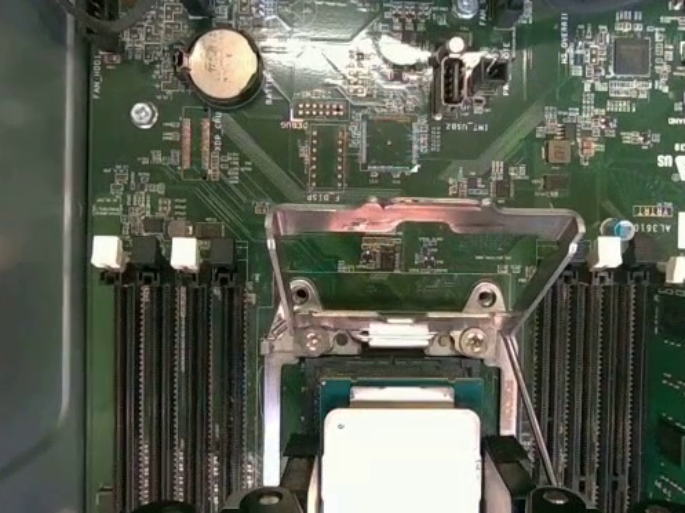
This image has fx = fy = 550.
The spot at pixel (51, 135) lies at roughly 0.149 m from the camera.
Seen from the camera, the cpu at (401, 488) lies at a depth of 0.143 m.
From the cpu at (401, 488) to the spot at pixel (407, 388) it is 0.026 m.
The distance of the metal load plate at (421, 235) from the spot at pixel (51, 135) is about 0.107 m.
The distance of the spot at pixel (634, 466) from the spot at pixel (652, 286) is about 0.056 m.
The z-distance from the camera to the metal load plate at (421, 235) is 0.164 m.
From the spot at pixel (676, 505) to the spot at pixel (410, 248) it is 0.092 m.
